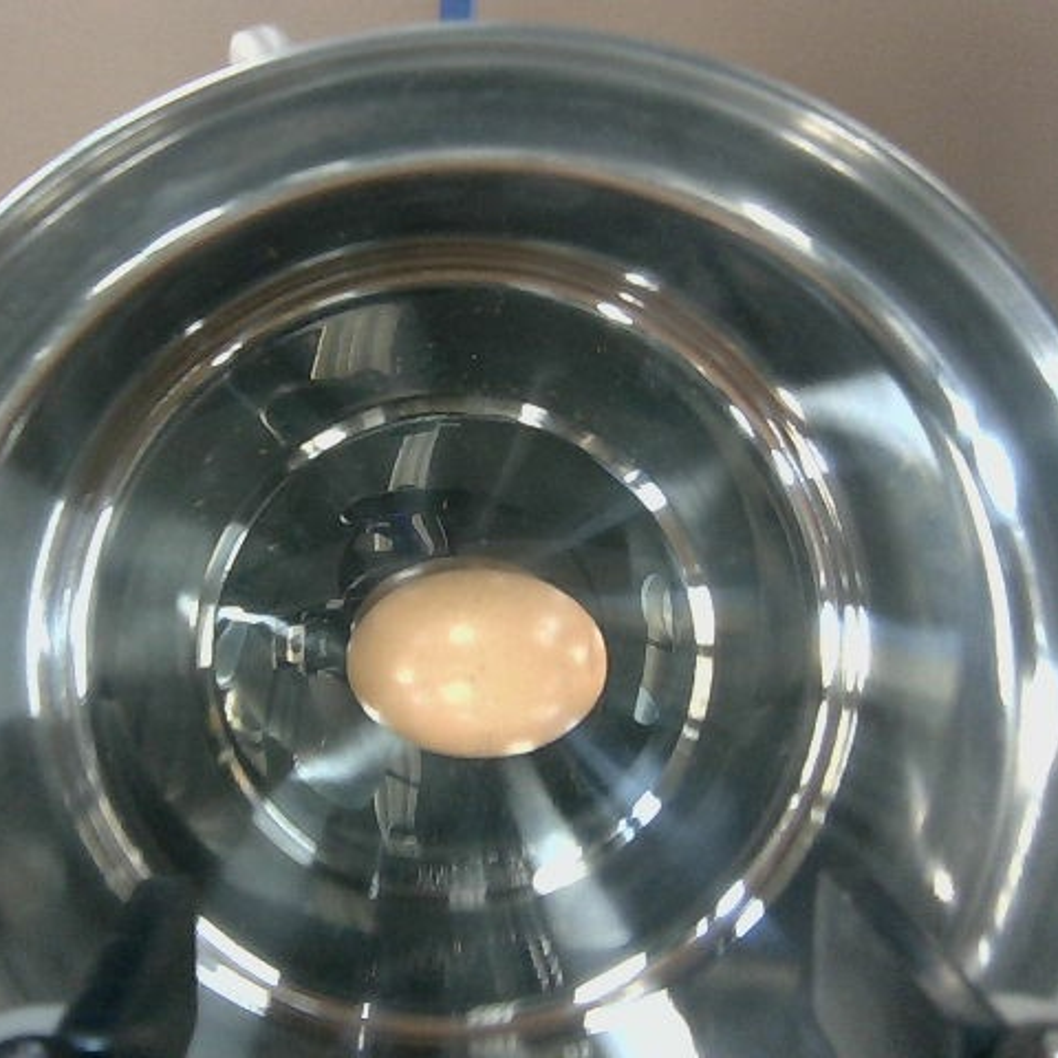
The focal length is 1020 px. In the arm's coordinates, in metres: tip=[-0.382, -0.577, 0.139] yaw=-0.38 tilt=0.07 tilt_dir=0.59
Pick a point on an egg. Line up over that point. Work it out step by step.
Egg: at (474, 660)
Where the gripper would land: (461, 771)
Offset right in the image ≈ 0.003 m
Offset up in the image ≈ 0.027 m
Image right, in the arm's axes = (cos(yaw), sin(yaw)) = (cos(-0.38), sin(-0.38)) = (0.929, -0.371)
Image up, in the arm's axes = (-sin(yaw), cos(yaw)) = (0.371, 0.929)
Move = offset right · image right + offset up · image up = 0.003 · (0.929, -0.371) + 0.027 · (0.371, 0.929) = (0.013, 0.024) m
Target = tip + move = (-0.382, -0.577) + (0.013, 0.024) = (-0.369, -0.553) m
Length of the move = √(0.013² + 0.024²) = 0.027 m
Lined up to begin with (within 0.02 m)? 0.027 ≥ 0.02, so no
